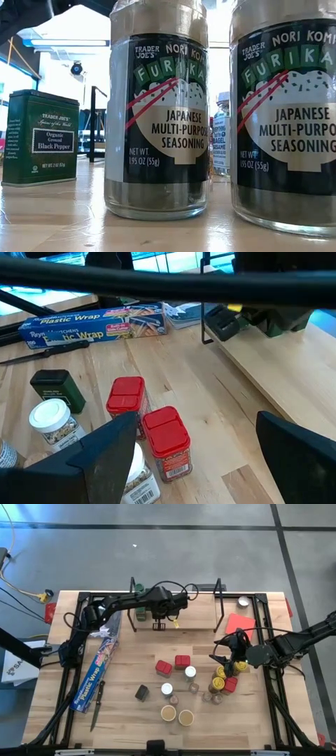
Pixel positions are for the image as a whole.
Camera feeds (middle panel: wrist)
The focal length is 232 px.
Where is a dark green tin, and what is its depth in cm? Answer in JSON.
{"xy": [58, 389], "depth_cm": 36.7}
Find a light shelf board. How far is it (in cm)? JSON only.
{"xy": [321, 387], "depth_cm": 35.4}
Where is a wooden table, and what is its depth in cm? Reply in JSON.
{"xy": [178, 373], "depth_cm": 46.6}
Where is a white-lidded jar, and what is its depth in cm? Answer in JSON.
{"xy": [52, 421], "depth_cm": 27.2}
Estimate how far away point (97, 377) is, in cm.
47.8
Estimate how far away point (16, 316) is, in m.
0.699
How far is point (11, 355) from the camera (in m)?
0.562
